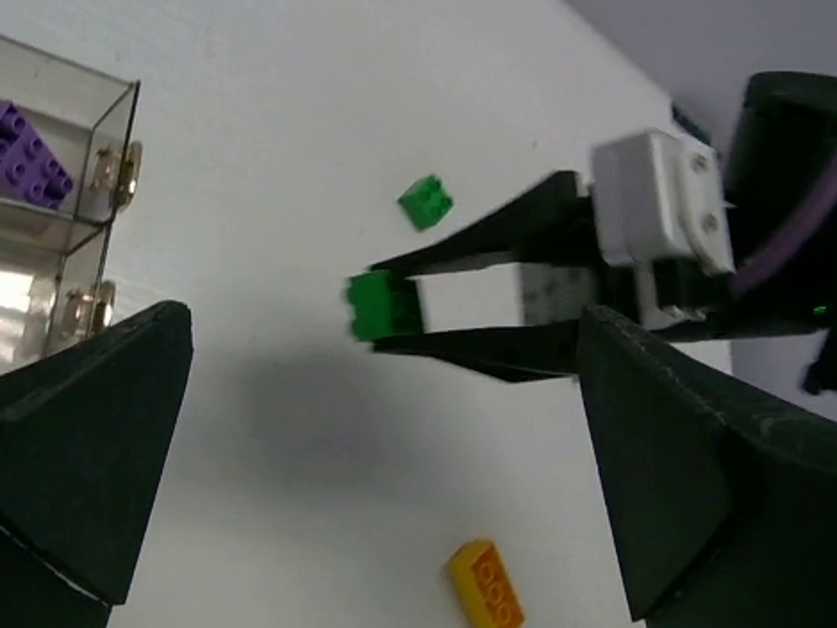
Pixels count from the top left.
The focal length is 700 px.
Input: If this picture were rotated 180 degrees, would the purple lego near column 4, row 154 end up to the right or left of the green brick near column 425, row 202?
Output: Right
Input: A caption banner slides in from one edge of the photo. From which edge, top or bottom, must it come to cover the yellow brick near column 480, row 580 before the green brick near column 425, row 202?
Output: Bottom
Input: Would it be accurate to say the purple lego near column 4, row 154 is farther from the camera than the yellow brick near column 480, row 580?
Output: No
Input: If every pixel's y is replaced by the image height minus y, which side of the yellow brick near column 480, row 580 does the purple lego near column 4, row 154 land on, left or right?
Output: Left
Input: If the items were numbered upward starting from the bottom of the picture, which of the yellow brick near column 480, row 580 or the green brick near column 425, row 202 gets the smaller number?
Output: The yellow brick
